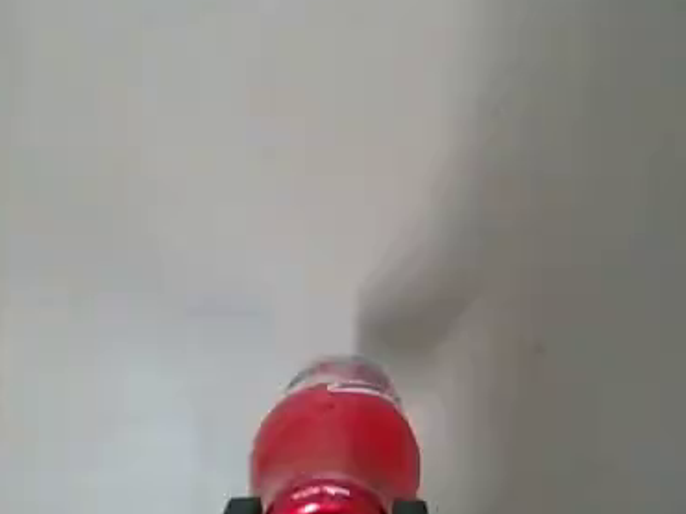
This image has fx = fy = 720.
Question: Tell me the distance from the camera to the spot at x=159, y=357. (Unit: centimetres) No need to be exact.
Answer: 39 centimeters

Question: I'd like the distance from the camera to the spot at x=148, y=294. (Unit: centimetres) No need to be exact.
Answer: 39 centimeters

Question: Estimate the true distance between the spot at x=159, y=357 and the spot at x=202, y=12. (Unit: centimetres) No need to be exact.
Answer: 19 centimeters

